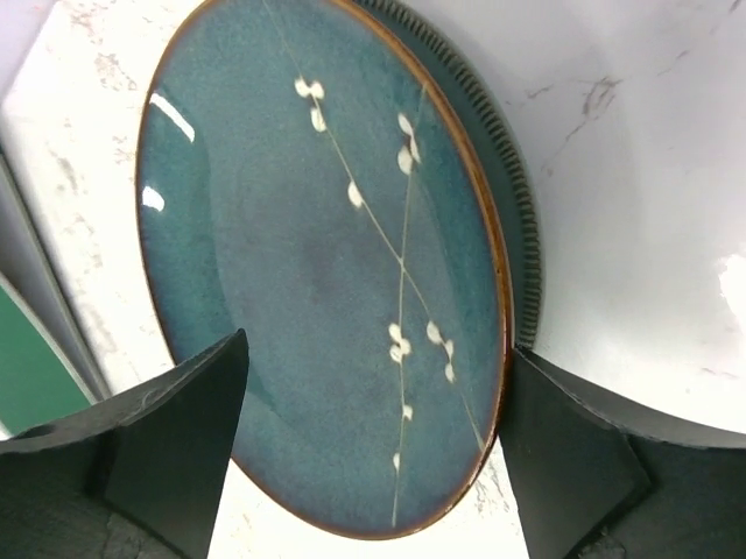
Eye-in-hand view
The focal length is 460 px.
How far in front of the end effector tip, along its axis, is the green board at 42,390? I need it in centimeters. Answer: Looks like 12.2 centimeters.
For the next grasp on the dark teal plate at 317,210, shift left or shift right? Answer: Left.
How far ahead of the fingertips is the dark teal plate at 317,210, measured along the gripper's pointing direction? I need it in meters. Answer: About 0.065 meters.
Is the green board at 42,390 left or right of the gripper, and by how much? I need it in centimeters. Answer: From here, 31.3 centimeters to the left.
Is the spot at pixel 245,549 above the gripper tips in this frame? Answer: No.
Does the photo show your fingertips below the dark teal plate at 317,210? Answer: Yes.
